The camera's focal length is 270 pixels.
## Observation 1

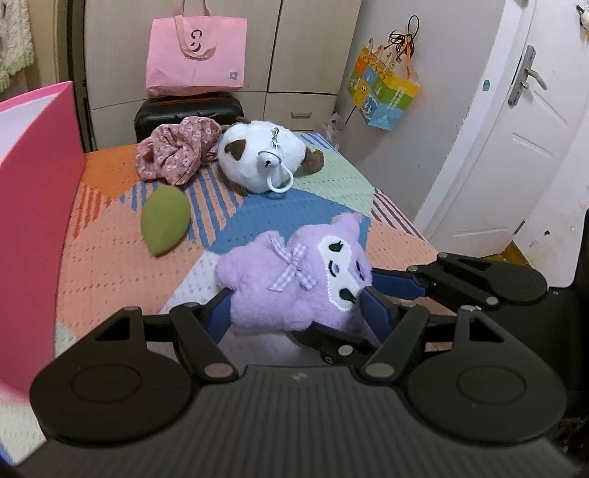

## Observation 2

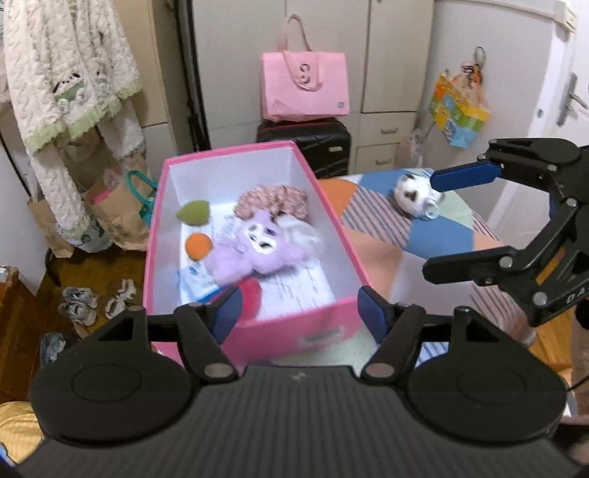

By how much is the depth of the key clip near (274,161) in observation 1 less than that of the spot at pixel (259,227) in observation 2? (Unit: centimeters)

10.4

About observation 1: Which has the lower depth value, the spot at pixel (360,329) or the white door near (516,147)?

spot at pixel (360,329)

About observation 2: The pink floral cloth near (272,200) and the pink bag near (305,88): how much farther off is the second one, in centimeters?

53.4

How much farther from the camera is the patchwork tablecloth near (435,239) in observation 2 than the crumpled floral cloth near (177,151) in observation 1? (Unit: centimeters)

16.8

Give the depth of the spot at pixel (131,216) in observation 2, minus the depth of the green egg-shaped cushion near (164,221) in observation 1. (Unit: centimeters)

73.8

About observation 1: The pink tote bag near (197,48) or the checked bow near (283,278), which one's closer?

checked bow

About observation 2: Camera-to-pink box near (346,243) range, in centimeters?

27.2

